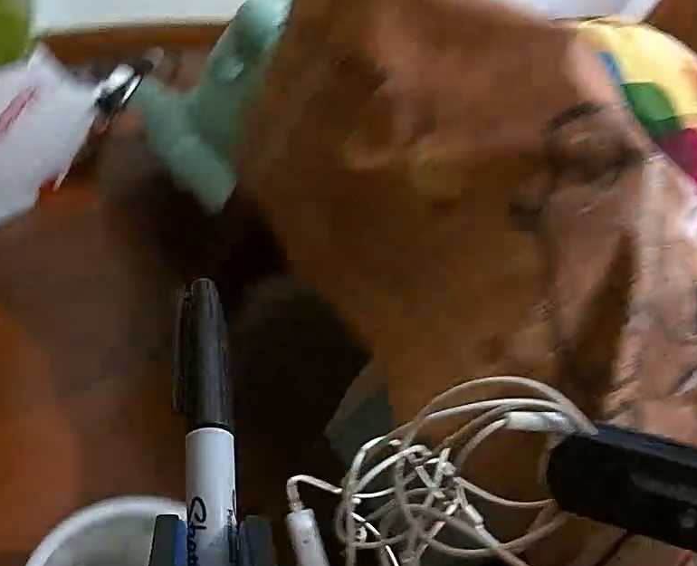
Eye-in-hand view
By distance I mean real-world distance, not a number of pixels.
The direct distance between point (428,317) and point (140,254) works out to 0.466 m.
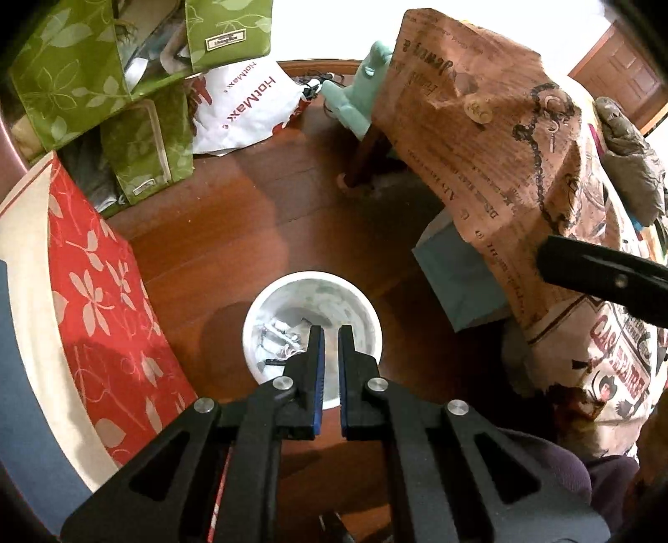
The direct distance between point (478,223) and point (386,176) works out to 0.487 m.
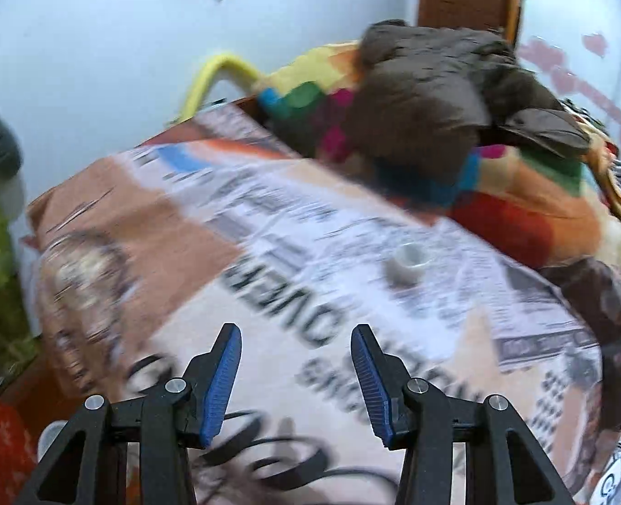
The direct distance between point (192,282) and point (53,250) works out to 0.188 m.
